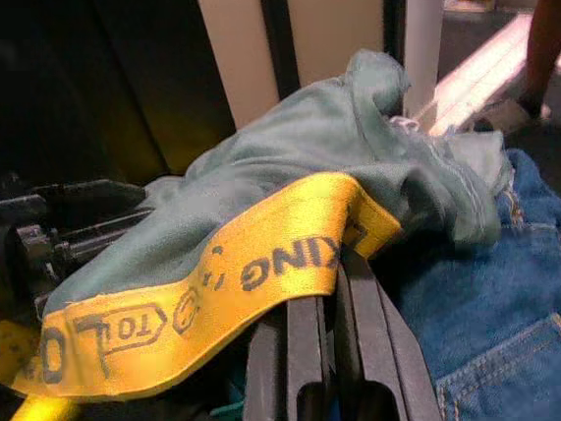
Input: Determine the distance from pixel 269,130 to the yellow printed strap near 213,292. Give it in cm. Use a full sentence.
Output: Pixel 269,130 and the yellow printed strap near 213,292 are 9 centimetres apart.
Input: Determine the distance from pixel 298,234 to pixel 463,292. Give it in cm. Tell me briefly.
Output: Pixel 298,234 and pixel 463,292 are 14 centimetres apart.
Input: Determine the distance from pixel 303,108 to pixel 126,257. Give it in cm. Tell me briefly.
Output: Pixel 303,108 and pixel 126,257 are 10 centimetres apart.
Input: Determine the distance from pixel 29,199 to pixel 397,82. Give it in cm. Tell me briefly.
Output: Pixel 29,199 and pixel 397,82 are 17 centimetres apart.
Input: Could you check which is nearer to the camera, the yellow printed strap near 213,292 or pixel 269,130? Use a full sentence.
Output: Of the yellow printed strap near 213,292 and pixel 269,130, the one in front from the camera's view is the yellow printed strap near 213,292.
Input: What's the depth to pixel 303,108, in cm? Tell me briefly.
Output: The range from the camera to pixel 303,108 is 18 centimetres.
